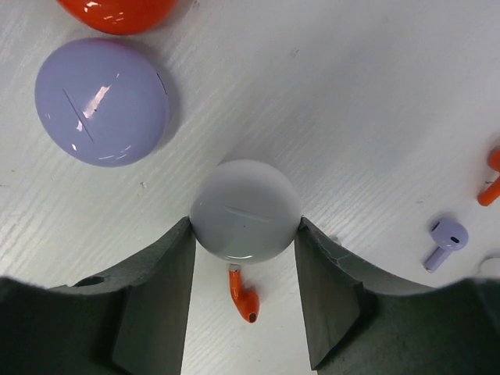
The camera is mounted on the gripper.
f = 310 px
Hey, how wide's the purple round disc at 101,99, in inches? The purple round disc at 101,99: about 1.9 inches.
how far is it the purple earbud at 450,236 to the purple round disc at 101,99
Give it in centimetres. About 17.2 centimetres apart.
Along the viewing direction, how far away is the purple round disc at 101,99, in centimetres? Close to 11.0 centimetres.
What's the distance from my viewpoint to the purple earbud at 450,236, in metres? Estimated at 0.155 metres.
